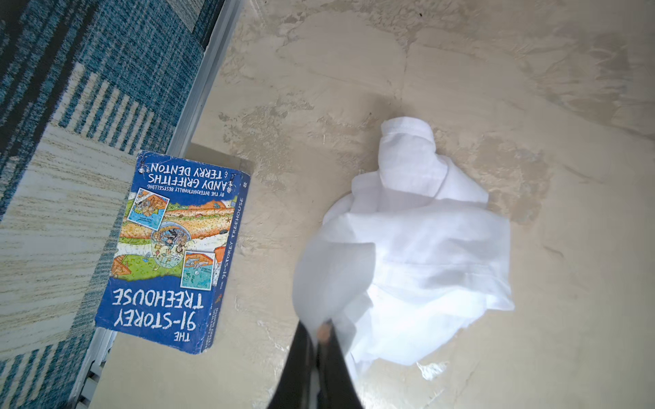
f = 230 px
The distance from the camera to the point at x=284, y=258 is 27.3 cm.
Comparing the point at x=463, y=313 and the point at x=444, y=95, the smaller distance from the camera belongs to the point at x=463, y=313.
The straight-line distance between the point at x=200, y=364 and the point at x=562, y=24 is 55.7 cm.
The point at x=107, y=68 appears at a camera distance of 28.3 cm.
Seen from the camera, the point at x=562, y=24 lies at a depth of 26.1 cm.
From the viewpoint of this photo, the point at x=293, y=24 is 33.0 cm away.
